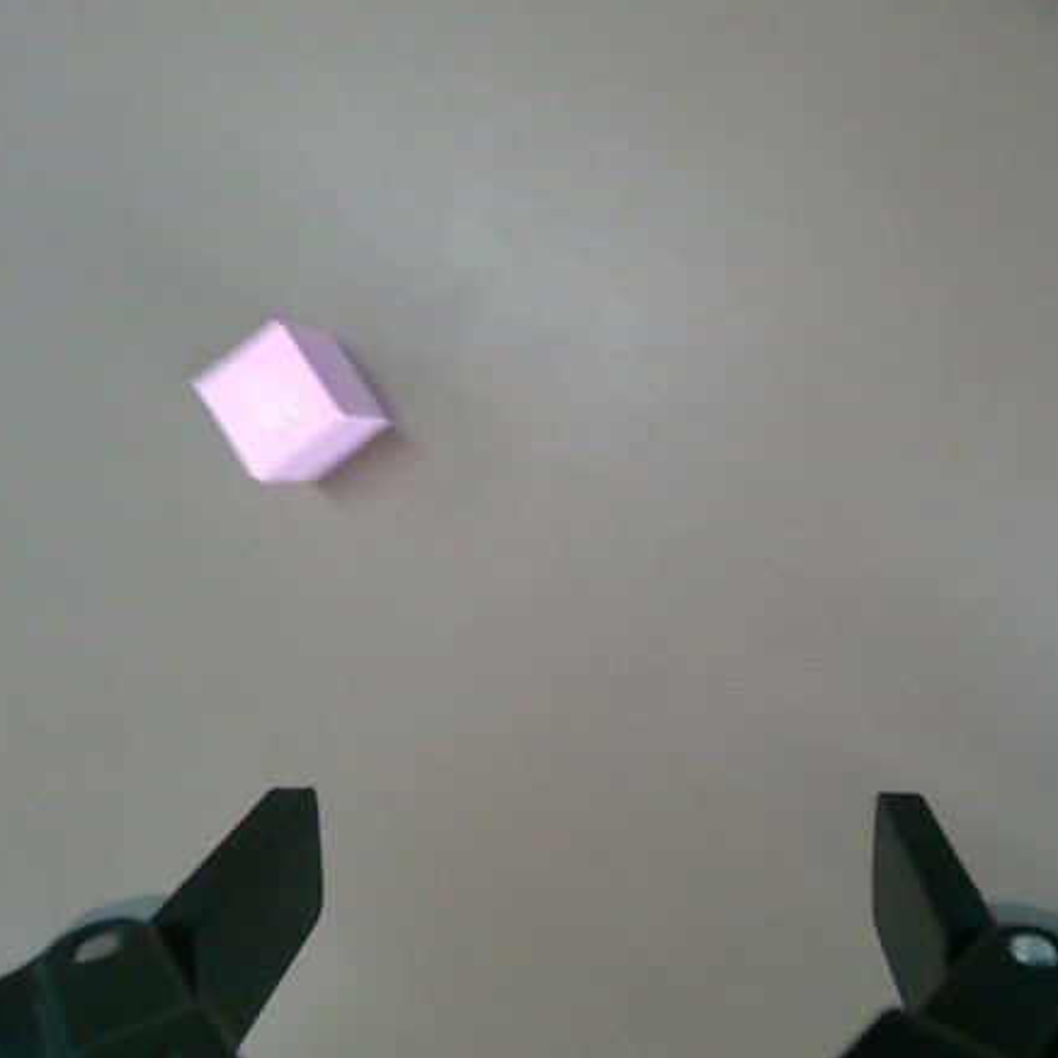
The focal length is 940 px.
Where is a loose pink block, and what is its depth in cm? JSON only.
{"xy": [289, 406], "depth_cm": 49.4}
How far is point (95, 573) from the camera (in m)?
0.580
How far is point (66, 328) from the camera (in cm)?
57.8
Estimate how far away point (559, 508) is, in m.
0.536
